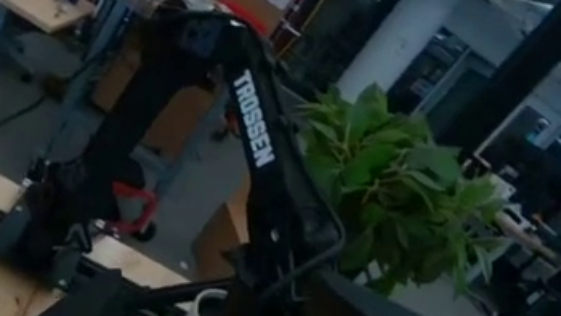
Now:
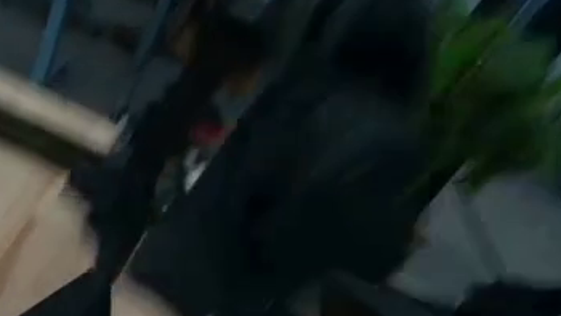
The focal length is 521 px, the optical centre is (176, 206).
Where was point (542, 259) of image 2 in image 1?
out of view
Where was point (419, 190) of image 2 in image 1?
moved
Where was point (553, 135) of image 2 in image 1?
[459, 244]
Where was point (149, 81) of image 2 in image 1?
[73, 132]
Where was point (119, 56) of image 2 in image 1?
[45, 103]
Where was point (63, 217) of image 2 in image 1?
out of view
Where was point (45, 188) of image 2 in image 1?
out of view
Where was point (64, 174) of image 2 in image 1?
out of view
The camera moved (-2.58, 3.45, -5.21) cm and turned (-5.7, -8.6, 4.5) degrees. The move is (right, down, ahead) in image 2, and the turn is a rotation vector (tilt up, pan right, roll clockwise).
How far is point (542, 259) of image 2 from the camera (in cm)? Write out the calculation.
Match in image 1: out of view, so can't triangulate
Depth by eye ~ 346.5 cm
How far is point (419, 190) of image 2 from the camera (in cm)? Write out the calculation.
Match in image 1: it moved, so can't triangulate
Depth by eye ~ 20.2 cm
